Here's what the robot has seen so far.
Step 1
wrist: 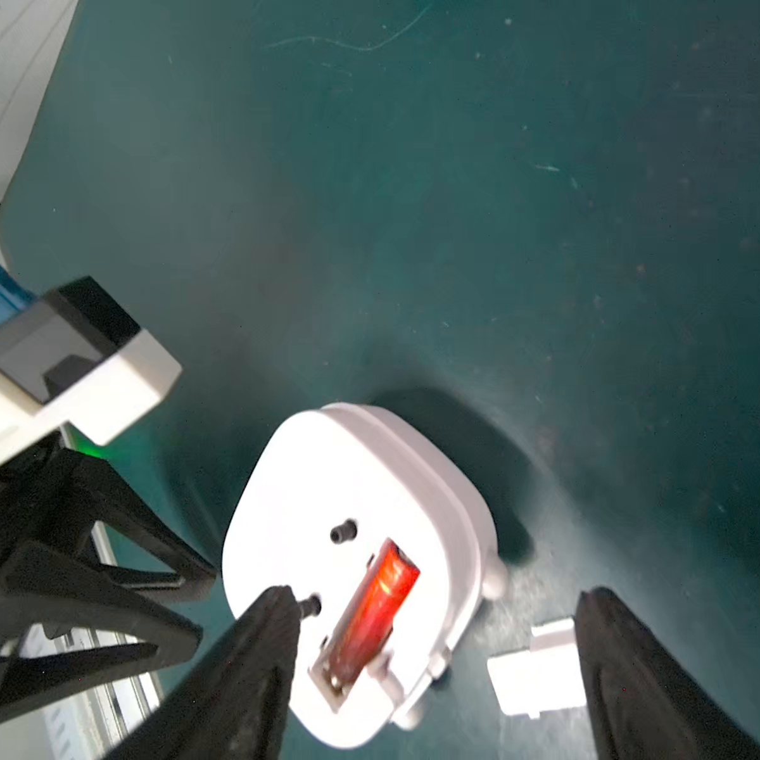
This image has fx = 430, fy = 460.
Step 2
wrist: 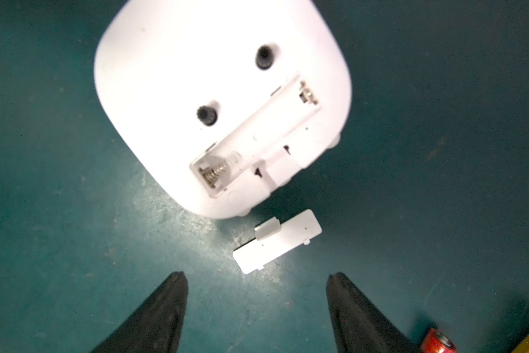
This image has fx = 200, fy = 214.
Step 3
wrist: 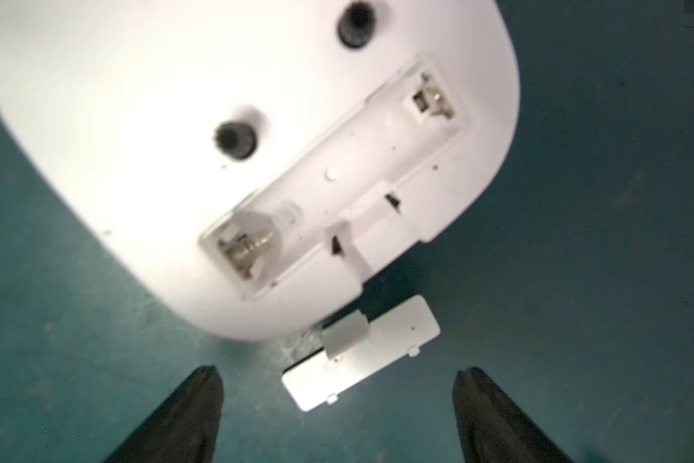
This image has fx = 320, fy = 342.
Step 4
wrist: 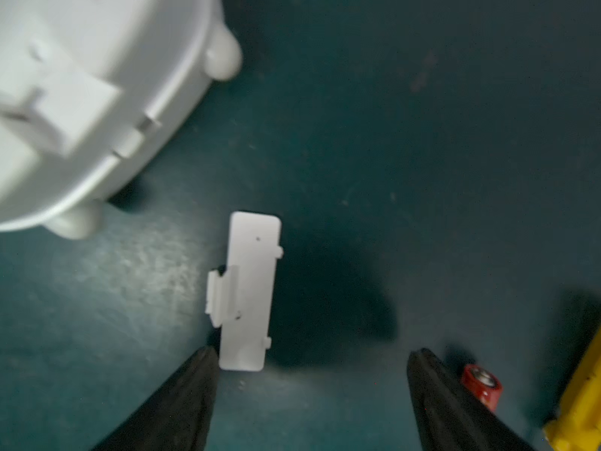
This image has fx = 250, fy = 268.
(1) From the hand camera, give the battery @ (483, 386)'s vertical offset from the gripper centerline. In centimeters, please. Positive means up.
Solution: -1.5
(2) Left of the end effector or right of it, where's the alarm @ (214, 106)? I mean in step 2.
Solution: left
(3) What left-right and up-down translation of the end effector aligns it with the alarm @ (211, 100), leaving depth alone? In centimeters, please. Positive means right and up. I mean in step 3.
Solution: (-2.7, 7.6)
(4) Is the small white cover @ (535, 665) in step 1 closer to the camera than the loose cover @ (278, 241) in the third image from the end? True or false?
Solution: false
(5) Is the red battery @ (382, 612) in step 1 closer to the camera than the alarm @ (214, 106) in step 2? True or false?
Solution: false
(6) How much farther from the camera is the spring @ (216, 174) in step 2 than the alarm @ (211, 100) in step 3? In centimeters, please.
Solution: 4.2
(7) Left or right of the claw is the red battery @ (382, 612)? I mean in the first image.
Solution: left
